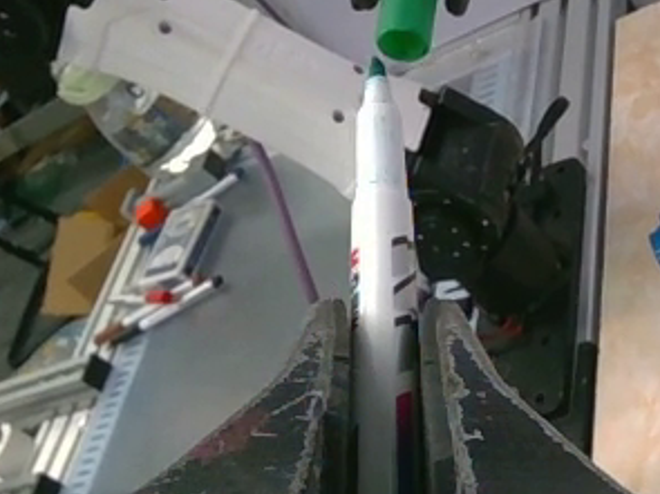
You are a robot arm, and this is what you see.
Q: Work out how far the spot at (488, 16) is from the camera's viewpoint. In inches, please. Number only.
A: 33.2
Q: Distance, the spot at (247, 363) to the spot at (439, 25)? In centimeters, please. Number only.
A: 34.3
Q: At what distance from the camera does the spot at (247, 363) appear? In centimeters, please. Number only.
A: 80.0
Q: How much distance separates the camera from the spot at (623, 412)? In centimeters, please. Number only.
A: 52.8
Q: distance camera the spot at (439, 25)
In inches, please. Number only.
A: 34.0
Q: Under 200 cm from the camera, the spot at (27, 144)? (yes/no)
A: no
